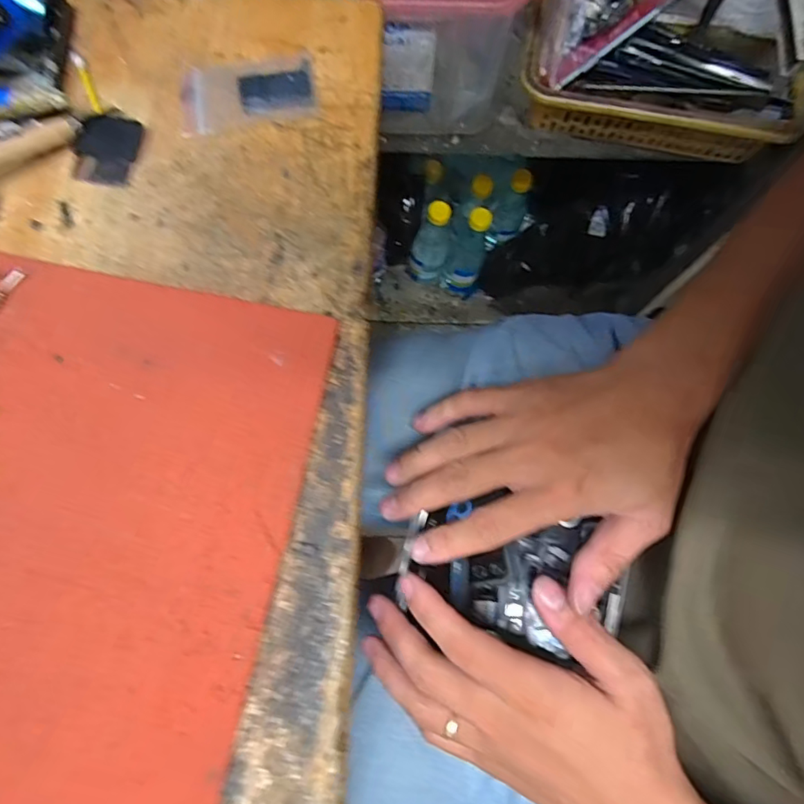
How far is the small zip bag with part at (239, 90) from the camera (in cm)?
30.9
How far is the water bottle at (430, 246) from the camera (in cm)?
85.3
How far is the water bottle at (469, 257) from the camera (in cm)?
84.8
